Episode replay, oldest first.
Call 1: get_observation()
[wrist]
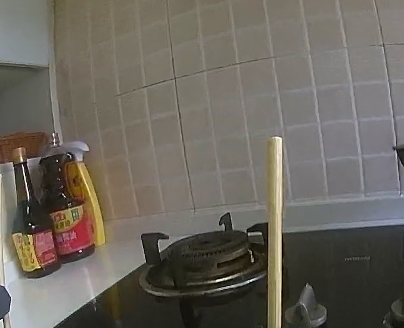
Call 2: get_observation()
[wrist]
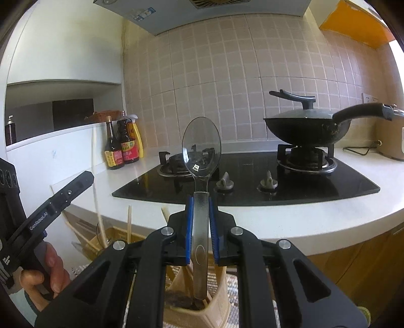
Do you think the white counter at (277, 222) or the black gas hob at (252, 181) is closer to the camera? The white counter
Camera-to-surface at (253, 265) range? 54mm
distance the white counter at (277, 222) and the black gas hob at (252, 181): 164mm
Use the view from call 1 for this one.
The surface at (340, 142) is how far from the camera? 700mm
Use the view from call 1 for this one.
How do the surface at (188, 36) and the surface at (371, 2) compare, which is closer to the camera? The surface at (371, 2)
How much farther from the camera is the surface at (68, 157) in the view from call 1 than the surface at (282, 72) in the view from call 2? 236mm
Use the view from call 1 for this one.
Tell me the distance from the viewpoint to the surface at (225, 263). 479mm
